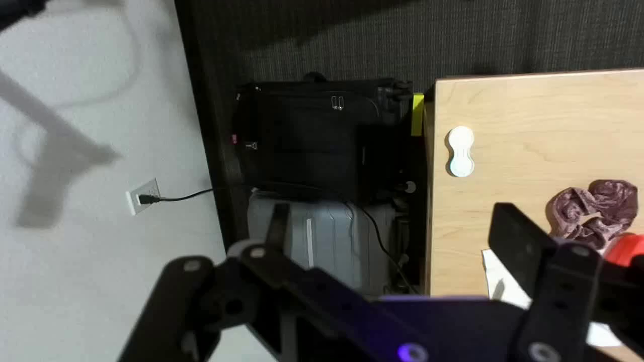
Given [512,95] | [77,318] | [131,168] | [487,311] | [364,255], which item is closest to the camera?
[487,311]

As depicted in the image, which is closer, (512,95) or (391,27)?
(512,95)

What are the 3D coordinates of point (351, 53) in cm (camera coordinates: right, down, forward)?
(8.7, -40.2, 115.9)

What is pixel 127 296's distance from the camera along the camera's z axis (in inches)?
37.77

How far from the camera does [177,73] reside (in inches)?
46.48

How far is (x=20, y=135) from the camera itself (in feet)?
2.289

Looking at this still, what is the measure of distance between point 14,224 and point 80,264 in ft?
0.571

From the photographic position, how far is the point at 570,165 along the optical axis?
0.463 metres

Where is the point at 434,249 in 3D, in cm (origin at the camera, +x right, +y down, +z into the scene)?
(16.4, 10.0, 54.6)

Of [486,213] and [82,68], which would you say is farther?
[82,68]

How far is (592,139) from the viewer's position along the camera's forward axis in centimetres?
44.6

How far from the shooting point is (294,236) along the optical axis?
49.22 inches

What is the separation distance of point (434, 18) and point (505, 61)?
0.796 ft

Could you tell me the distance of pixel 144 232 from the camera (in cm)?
102.4

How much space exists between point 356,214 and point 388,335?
3.604ft

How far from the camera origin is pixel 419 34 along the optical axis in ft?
3.606

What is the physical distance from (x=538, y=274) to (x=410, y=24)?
1.103 m

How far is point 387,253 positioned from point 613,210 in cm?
80.5

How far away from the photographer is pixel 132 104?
98.4 centimetres

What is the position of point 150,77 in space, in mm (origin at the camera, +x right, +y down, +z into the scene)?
(-496, -296, 1052)

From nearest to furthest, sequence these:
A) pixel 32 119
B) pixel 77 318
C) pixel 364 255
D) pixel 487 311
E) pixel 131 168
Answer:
1. pixel 487 311
2. pixel 32 119
3. pixel 77 318
4. pixel 131 168
5. pixel 364 255

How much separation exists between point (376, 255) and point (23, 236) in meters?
0.905

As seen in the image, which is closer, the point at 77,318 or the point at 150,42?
the point at 77,318
